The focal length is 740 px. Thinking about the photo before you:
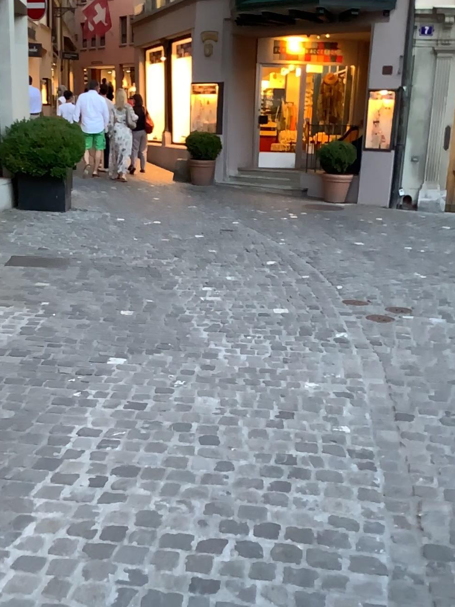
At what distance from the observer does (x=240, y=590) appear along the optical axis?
207 cm

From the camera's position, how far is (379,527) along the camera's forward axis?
2.44m

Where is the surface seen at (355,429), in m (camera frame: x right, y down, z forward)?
(0.56, 0.55, 3.23)

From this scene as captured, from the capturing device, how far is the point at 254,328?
15.5ft

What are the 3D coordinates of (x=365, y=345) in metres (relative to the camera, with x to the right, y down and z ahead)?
(0.84, 0.26, 4.50)

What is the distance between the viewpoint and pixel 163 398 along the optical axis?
136 inches

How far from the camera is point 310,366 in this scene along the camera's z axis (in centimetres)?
405

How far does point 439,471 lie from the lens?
2.85 metres

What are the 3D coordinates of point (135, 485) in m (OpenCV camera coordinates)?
(-0.33, 0.65, 2.63)

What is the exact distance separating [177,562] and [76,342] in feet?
7.34

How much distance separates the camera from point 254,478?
272 cm

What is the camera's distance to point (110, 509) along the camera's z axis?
245 centimetres

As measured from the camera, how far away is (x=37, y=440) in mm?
2934
